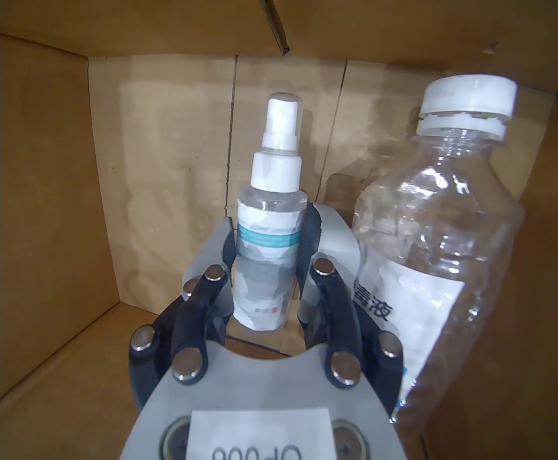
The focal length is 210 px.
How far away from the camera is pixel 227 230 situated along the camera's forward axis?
0.11 metres

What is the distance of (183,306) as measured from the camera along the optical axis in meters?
0.07

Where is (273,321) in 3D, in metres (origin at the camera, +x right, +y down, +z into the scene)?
(0.002, 0.059, 0.124)

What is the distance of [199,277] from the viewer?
8.9 cm

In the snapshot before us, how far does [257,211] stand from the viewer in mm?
97

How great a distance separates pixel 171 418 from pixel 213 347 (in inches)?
0.76

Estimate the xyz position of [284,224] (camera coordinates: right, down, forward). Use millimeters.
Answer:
(6, 1, 100)

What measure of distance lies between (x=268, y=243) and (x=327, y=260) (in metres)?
0.03

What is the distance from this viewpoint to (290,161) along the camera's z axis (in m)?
0.09

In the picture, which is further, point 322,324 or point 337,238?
point 337,238

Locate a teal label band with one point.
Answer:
[268,239]

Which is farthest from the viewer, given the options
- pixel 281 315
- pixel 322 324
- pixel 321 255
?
pixel 281 315

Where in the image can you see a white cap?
[468, 97]

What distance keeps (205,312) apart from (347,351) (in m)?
0.05

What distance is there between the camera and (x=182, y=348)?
6.1 cm

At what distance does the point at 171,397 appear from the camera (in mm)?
54

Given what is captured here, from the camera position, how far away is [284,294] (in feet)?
0.39

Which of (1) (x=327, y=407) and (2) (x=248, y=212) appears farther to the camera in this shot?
(2) (x=248, y=212)

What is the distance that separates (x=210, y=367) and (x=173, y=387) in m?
0.01
